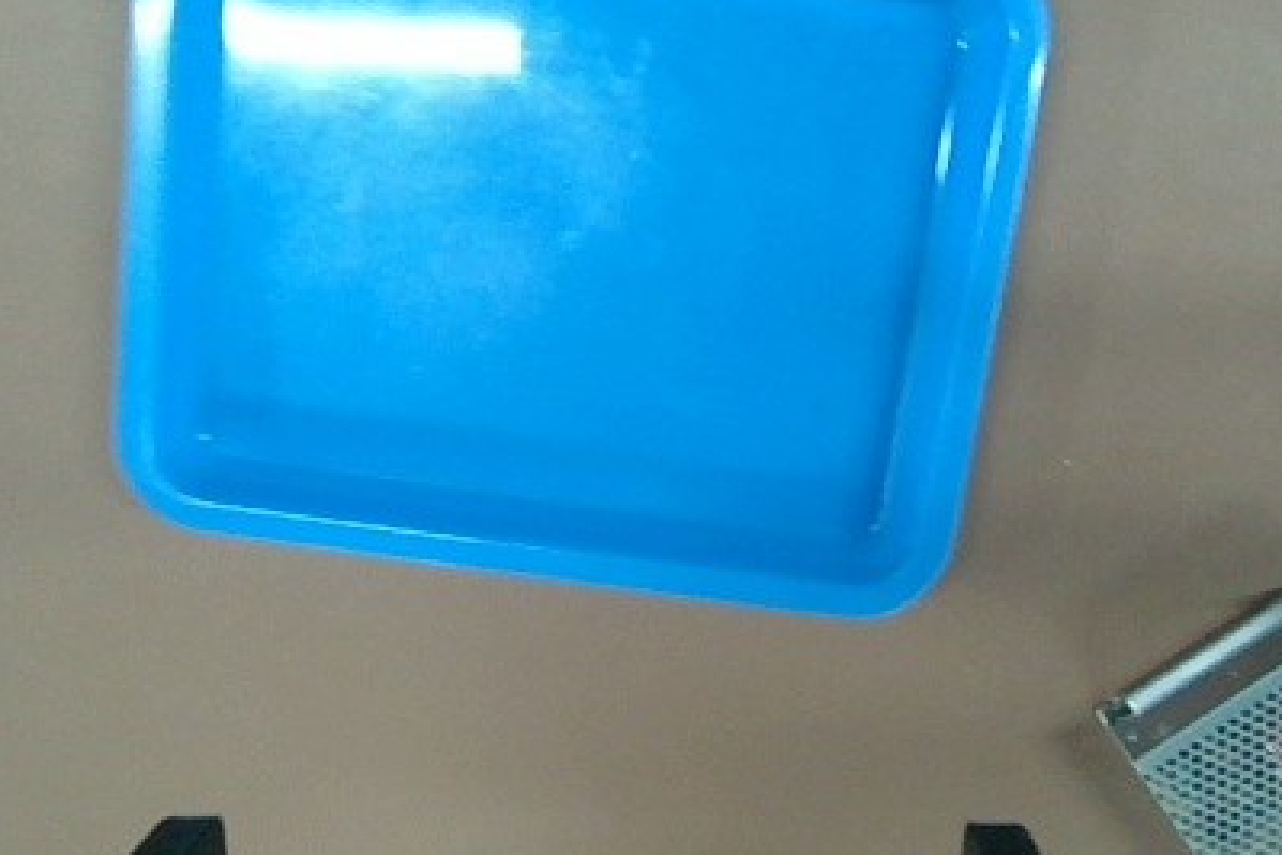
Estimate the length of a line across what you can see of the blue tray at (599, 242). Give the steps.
Real span: about 33.5 cm
Edges: (126, 166), (1004, 288)
Apparent span = sqrt((1004 - 126)^2 + (288 - 166)^2) = 886 px
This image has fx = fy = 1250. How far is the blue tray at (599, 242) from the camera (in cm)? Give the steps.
Depth = focal length * real span / apparent span = 1250 * 33.5 / 886 = 47.3 cm
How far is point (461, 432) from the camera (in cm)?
51.4
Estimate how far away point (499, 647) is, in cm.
53.6
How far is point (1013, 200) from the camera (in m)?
0.469
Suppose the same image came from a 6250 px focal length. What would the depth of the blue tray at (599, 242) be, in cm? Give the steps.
Depth = focal length * real span / apparent span = 6250 * 33.5 / 886 = 236.3 cm
